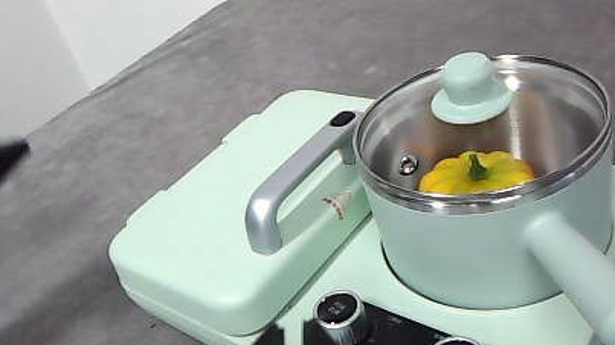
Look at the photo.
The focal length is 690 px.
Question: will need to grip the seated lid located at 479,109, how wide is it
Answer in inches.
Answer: 3.7 inches

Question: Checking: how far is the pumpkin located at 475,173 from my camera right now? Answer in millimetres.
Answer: 441 millimetres

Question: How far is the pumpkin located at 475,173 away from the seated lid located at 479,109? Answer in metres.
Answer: 0.051 metres

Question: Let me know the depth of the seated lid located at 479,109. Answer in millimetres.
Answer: 406 millimetres

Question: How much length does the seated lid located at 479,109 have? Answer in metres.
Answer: 0.151 metres

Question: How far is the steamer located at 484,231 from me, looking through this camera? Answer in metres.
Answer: 0.389 metres

